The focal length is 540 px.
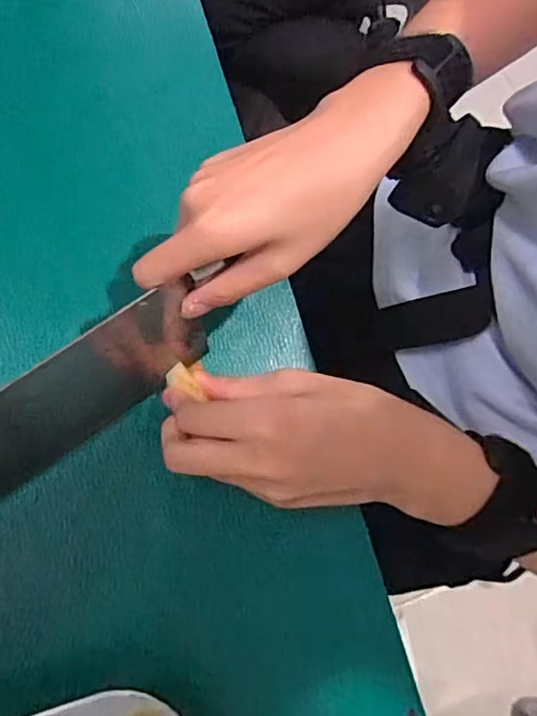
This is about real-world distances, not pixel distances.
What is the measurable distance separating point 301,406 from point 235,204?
0.103 meters

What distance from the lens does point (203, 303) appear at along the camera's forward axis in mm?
283

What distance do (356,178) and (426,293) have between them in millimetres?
188

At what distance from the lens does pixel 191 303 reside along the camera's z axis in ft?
0.933

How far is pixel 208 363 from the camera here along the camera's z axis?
34.8 centimetres

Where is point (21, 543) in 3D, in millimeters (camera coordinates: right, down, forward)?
(-143, 101, 312)

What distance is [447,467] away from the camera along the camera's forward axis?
11.98 inches

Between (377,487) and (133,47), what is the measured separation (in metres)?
0.342

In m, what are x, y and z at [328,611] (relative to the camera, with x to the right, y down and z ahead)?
(0.025, 0.131, 0.348)

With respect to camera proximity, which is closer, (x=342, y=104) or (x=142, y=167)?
(x=342, y=104)

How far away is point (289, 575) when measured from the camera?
348 millimetres

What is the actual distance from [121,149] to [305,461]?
24.6 centimetres

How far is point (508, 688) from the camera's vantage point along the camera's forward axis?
3.560 ft

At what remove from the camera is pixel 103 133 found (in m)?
0.360

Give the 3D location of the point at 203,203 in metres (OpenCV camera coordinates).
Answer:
(-0.032, -0.076, 0.247)

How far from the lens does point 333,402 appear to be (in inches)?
11.54

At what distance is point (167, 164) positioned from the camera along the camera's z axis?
0.365 meters

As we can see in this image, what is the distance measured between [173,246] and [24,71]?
23.9cm

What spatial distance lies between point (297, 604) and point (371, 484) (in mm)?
94
